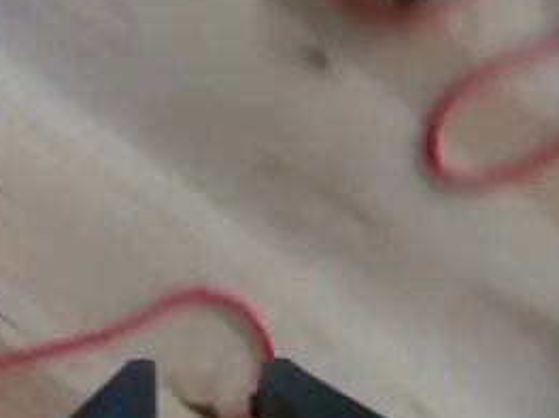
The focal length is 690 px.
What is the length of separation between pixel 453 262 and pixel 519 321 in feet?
0.074

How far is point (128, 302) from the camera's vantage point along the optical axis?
0.539 feet

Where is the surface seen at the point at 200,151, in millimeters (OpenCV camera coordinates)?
(-19, -13, 163)

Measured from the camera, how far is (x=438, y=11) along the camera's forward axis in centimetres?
16.6

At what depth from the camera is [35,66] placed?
155mm

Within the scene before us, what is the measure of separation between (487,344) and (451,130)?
53mm

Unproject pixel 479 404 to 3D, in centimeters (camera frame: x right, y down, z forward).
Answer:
(4.9, 4.9, 18.0)

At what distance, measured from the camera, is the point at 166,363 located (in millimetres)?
168

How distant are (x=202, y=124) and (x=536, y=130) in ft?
0.250

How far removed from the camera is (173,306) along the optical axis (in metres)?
0.166

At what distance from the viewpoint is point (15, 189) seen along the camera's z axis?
0.516ft

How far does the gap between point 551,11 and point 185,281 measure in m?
0.101

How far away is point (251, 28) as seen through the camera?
0.161 meters

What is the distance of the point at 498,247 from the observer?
0.175m

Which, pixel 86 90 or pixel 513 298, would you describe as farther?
pixel 513 298
